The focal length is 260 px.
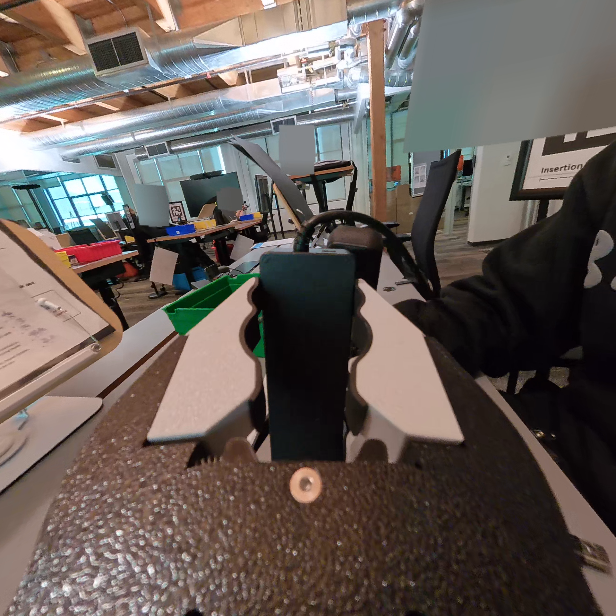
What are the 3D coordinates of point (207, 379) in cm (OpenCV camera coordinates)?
(-3.0, 2.1, 7.6)

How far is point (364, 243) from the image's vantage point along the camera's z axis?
7.93 inches

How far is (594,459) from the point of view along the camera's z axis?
261mm

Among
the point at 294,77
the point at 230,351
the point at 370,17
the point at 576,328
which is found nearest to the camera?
the point at 230,351

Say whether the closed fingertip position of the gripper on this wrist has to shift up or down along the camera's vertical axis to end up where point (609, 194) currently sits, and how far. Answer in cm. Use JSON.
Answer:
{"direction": "up", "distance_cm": 10.3}

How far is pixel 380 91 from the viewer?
3309mm

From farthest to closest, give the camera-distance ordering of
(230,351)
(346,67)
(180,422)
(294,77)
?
(294,77) → (346,67) → (230,351) → (180,422)

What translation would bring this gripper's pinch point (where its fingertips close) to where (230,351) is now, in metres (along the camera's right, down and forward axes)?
(-0.026, 0.029, -0.066)

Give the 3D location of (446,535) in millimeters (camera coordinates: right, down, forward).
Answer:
(23, 39, 44)

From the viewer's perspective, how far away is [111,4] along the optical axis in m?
3.11

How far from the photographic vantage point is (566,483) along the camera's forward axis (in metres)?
0.22

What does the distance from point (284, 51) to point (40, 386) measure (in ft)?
13.60

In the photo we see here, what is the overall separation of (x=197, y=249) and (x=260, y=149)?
3014 mm

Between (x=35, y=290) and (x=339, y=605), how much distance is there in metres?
0.49

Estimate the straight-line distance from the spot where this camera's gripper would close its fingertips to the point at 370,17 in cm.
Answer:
412.4

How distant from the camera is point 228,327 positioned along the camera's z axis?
97 mm

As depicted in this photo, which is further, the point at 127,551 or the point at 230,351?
the point at 230,351

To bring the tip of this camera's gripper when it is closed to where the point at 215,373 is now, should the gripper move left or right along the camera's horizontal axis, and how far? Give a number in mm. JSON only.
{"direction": "left", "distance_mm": 28}

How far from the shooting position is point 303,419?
153mm

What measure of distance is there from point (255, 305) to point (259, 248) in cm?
161.7

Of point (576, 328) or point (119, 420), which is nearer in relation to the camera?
point (119, 420)

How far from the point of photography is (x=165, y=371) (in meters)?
0.08

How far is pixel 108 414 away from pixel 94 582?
0.119 feet

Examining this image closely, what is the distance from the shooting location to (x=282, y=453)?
0.522 feet

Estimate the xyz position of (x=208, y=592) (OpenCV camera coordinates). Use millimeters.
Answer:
(-15, 42, 38)

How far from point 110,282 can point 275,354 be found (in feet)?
19.46

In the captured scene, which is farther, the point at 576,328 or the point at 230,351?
the point at 576,328
